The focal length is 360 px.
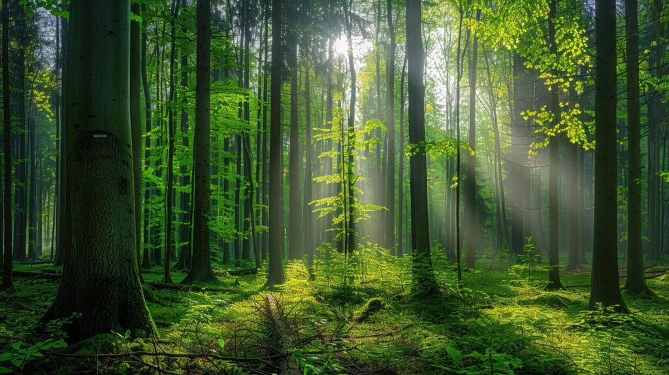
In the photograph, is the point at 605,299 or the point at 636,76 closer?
the point at 605,299

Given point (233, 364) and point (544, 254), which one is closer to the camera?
point (233, 364)

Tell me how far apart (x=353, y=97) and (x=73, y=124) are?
13.1 m

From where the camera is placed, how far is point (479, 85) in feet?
72.6

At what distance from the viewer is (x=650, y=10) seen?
11.1m

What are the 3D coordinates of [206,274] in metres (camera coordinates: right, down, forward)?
(-3.86, 2.61, 10.83)

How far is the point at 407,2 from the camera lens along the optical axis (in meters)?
9.22

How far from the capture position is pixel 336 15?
15367mm

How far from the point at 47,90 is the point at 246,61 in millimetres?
13132

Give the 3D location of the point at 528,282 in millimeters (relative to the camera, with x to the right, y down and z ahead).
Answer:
(4506, 2211, 8367)

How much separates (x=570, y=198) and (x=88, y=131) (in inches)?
959

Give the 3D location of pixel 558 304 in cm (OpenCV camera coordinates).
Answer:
(515, 268, 828)

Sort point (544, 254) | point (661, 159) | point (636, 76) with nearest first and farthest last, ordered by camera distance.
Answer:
1. point (636, 76)
2. point (544, 254)
3. point (661, 159)

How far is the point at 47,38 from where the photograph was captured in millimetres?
22406

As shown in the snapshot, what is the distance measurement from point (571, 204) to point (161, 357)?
2050cm

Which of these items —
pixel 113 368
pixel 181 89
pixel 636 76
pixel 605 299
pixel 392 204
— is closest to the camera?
pixel 113 368

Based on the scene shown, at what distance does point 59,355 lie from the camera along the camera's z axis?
3299 millimetres

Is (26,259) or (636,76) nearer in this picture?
(636,76)

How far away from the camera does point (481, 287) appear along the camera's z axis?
1116 cm

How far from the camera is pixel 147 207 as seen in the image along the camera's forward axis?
16203 millimetres

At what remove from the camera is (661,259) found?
21516mm

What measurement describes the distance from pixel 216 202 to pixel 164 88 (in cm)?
678

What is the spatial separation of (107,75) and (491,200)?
3023 centimetres
